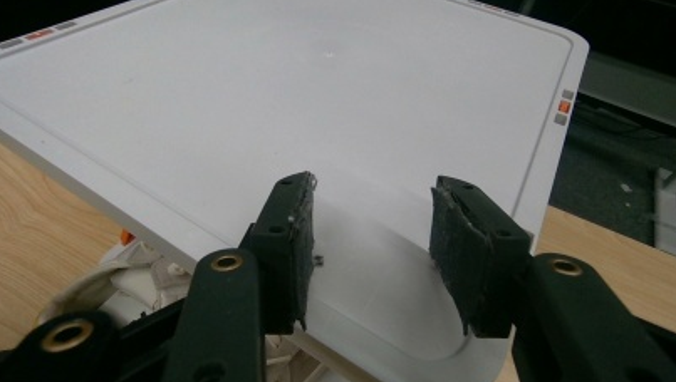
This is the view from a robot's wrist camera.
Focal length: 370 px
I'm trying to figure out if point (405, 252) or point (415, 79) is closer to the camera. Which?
point (405, 252)
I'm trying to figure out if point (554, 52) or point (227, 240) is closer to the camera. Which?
point (227, 240)
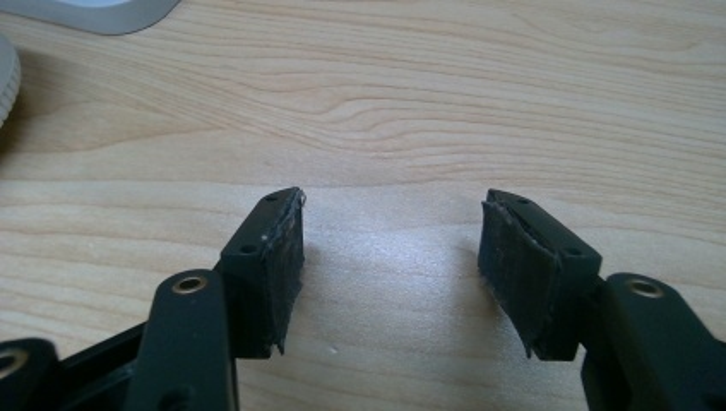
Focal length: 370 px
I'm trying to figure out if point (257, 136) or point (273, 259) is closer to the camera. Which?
point (273, 259)
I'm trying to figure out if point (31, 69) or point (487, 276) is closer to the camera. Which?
point (487, 276)
